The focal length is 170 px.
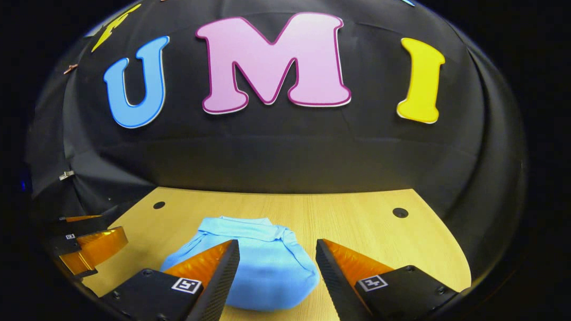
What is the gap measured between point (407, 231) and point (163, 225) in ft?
2.298

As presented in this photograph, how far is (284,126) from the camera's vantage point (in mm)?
419

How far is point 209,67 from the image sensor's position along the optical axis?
0.326 metres

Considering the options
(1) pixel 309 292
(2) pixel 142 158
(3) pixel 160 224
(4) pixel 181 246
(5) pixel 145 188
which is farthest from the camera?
(5) pixel 145 188

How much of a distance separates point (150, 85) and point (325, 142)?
20.81 inches

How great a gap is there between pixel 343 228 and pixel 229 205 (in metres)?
0.356

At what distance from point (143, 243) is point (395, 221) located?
0.709m

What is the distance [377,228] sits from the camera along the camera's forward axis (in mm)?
362

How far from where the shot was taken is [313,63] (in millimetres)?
330

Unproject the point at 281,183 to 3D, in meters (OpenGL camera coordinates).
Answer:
(-0.011, -0.084, -0.541)

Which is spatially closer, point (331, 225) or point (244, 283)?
point (244, 283)

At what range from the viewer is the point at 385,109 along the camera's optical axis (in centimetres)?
37.5

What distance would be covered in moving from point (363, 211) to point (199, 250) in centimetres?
46.1

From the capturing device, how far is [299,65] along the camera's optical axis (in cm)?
33.4

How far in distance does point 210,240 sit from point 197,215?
0.430 feet

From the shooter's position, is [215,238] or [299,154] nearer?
[215,238]

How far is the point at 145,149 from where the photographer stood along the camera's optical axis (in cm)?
45.1

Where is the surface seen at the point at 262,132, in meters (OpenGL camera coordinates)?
(-0.058, 0.083, -0.430)

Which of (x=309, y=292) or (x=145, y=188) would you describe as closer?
(x=309, y=292)

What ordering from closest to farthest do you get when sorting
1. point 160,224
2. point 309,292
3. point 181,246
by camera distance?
point 309,292 < point 181,246 < point 160,224

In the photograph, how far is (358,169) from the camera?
0.486m

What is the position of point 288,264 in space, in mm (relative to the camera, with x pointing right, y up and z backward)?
(10, -247, -298)

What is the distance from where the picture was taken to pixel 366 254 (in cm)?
28.9
